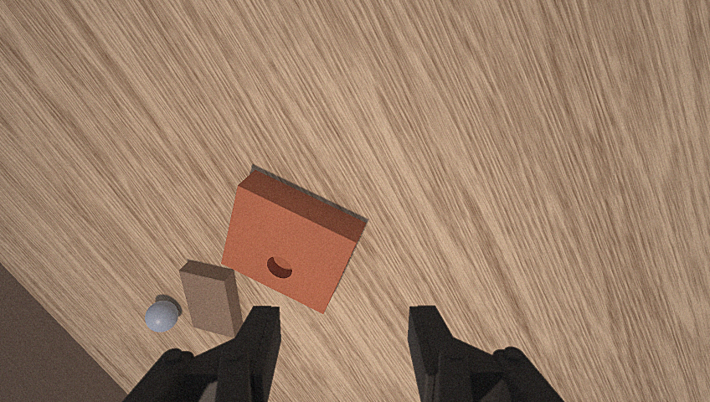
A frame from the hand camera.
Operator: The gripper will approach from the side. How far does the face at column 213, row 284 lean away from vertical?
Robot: 89°
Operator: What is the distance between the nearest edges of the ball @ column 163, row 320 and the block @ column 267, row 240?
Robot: 16 cm
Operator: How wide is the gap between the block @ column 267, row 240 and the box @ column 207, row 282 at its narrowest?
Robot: 4 cm
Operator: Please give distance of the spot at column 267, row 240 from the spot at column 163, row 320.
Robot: 25 cm
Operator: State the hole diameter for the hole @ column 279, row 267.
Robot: 3 cm
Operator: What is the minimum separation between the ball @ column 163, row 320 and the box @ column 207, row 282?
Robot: 3 cm
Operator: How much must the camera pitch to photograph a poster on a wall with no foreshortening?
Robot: 55°
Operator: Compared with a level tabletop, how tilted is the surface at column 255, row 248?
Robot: 0°
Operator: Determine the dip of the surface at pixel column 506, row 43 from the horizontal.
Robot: 0°
